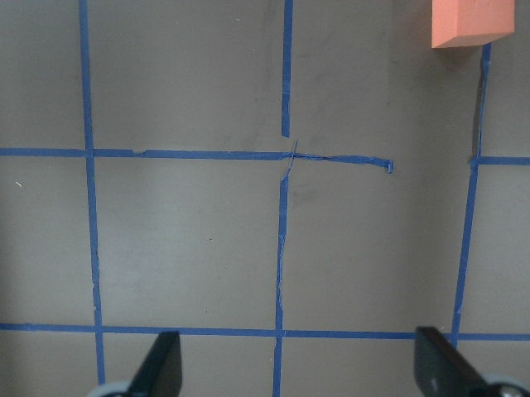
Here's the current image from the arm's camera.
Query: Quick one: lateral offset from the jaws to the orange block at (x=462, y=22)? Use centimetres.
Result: Right: 19.1 cm
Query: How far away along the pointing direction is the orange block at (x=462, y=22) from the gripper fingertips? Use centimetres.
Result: 25.7 cm
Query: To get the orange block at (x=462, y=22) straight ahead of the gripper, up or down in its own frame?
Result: Up
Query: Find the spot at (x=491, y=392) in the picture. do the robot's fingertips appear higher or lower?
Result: Higher
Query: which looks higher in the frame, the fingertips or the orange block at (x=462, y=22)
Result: The orange block at (x=462, y=22)
